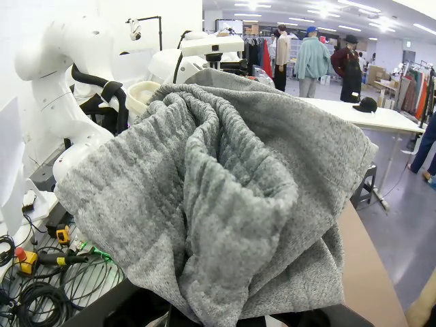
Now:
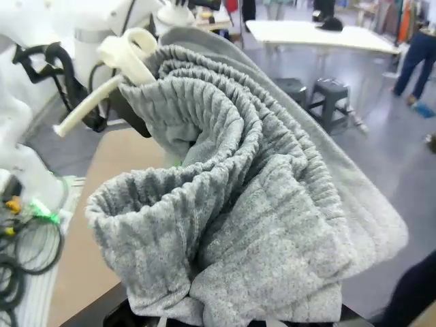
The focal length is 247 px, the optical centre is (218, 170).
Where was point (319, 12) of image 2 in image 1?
[357, 93]
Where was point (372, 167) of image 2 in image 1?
[393, 240]
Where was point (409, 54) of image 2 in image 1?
[427, 132]
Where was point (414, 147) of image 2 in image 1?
[429, 221]
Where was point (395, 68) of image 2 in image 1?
[413, 145]
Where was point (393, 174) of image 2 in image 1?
[410, 246]
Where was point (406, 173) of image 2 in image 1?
[422, 245]
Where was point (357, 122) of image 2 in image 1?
[379, 198]
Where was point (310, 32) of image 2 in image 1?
[349, 111]
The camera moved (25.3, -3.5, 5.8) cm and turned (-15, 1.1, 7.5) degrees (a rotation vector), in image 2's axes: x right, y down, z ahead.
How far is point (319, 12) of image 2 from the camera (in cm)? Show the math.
In image 1: (357, 93)
Lens distortion: too large to triangulate
Depth: about 157.4 cm
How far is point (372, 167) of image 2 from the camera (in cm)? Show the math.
In image 1: (393, 240)
Lens distortion: too large to triangulate
Depth: about 172.1 cm
